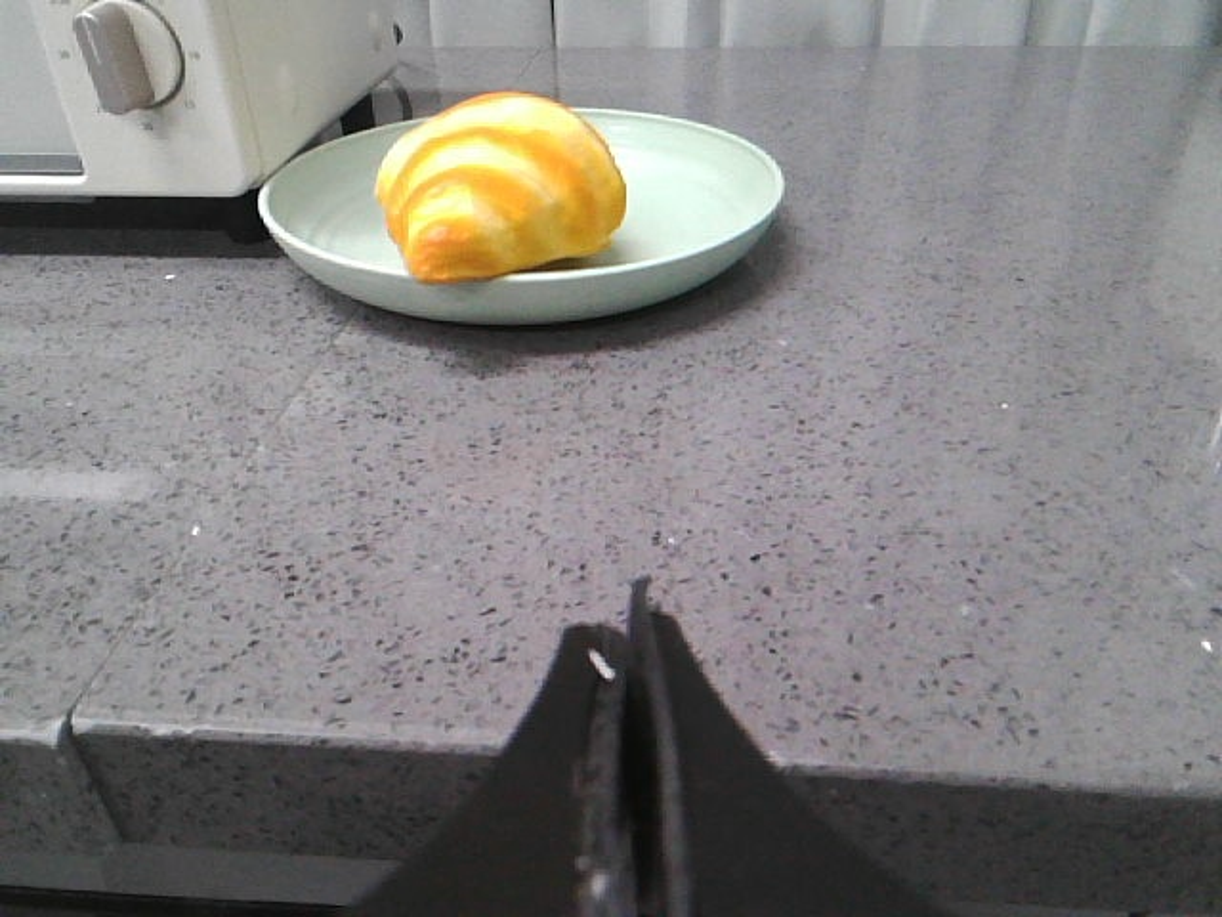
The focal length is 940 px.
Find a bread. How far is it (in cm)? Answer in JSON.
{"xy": [499, 186], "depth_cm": 27.7}
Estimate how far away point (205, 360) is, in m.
0.301
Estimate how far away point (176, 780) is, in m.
0.184
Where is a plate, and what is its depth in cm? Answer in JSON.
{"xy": [707, 190], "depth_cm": 39.8}
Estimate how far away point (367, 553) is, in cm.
22.0
